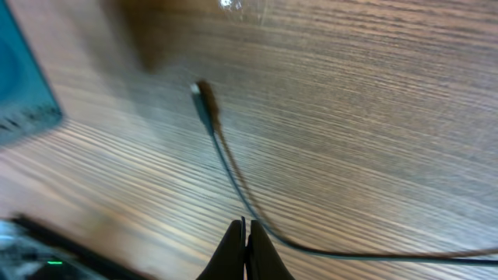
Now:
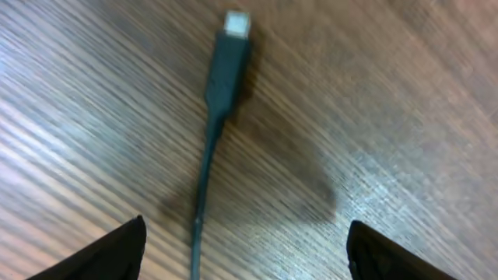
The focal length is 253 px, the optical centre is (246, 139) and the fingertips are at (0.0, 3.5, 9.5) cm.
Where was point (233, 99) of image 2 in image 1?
[209, 117]
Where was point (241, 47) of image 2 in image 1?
[199, 96]
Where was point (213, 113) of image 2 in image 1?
[206, 126]
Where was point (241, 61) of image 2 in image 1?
[203, 101]
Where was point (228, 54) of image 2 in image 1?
[197, 101]
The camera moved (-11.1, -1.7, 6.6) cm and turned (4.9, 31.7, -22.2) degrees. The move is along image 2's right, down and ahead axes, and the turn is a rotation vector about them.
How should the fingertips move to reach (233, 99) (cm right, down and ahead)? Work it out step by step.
In image 1: (209, 117)
Lens distortion: small
Corrected for the turn = (209, 117) rotated by (-4.9, -31.7, 22.2) degrees = (51, 88)
Disparity in x = 51 − 233 = -182 px
Pixels from centre = 51 − 246 = -195 px
Depth = (focal length × move right − pixels from centre × move ahead) / disparity = (253 × (-11.1) − (-195) × 6.6) / (-182) = (-2808.3 − (-1287)) / (-182) = -1521.3 / (-182) = 8.4 cm
Right of the camera = (x − centre x) × depth / focal length = (233 − 246) × 8.4 / 253 = -0.4 cm
Down from the camera = (y − centre y) × depth / focal length = (99 − 139) × 8.4 / 253 = -1.3 cm
From the fingertips = (right, down, depth) − fingertips = (-0.4, -1.3, 8.4) − (0.0, 3.5, 9.5) = (-0.4, -4.8, -1.1) cm
Between the fingers? no
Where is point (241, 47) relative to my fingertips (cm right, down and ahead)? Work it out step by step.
In image 1: (199, 96)
Lens distortion: small
Corrected for the turn = (199, 96) rotated by (-4.9, -31.7, 22.2) degrees = (48, 58)
Disparity in x = 48 − 241 = -193 px
Pixels from centre = 48 − 246 = -198 px
Depth = (focal length × move right − pixels from centre × move ahead) / disparity = (253 × (-11.1) − (-198) × 6.6) / (-193) = (-2808.3 − (-1306.8)) / (-193) = -1501.5 / (-193) = 7.8 cm
Right of the camera = (x − centre x) × depth / focal length = (241 − 246) × 7.8 / 253 = -0.2 cm
Down from the camera = (y − centre y) × depth / focal length = (47 − 139) × 7.8 / 253 = -2.8 cm
From the fingertips = (right, down, depth) − fingertips = (-0.2, -2.8, 7.8) − (0.0, 3.5, 9.5) = (-0.2, -6.3, -1.7) cm
Between the fingers? no
